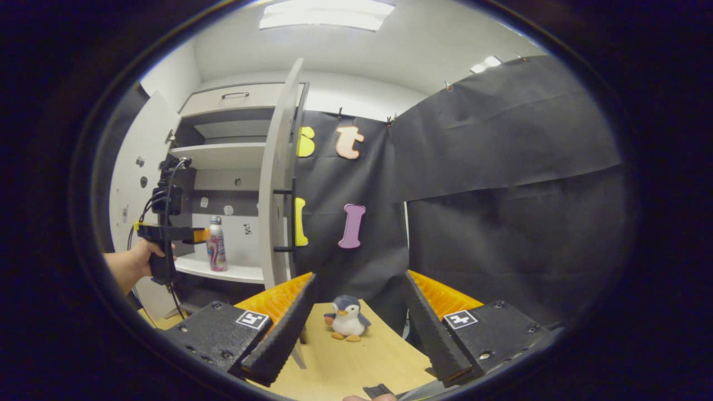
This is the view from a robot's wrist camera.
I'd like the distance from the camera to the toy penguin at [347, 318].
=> The image puts the toy penguin at [347, 318] at a depth of 509 millimeters.
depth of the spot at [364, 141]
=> The estimated depth of the spot at [364, 141] from the camera is 1185 millimeters.
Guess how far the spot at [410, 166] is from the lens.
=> From the lens, the spot at [410, 166] is about 1051 millimeters away.
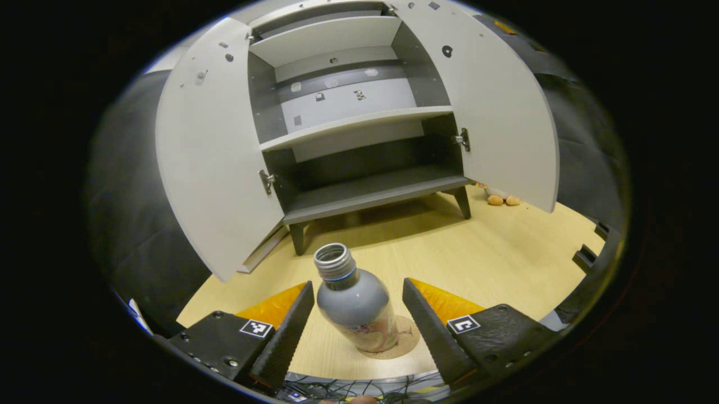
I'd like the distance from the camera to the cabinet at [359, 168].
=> The image puts the cabinet at [359, 168] at a depth of 583 millimeters.
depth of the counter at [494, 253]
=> The estimated depth of the counter at [494, 253] from the camera is 255 millimeters.
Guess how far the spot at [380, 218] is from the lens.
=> From the lens, the spot at [380, 218] is about 508 millimeters away.
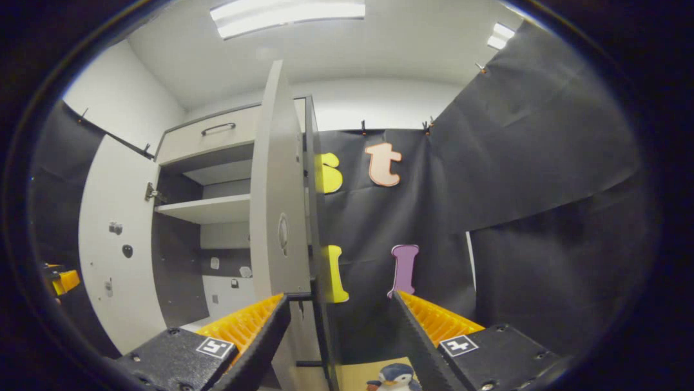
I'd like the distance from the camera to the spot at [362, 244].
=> The image puts the spot at [362, 244] at a depth of 942 millimeters.
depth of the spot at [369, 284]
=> The estimated depth of the spot at [369, 284] from the camera is 878 millimeters.
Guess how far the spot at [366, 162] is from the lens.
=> From the lens, the spot at [366, 162] is about 1098 millimeters away.
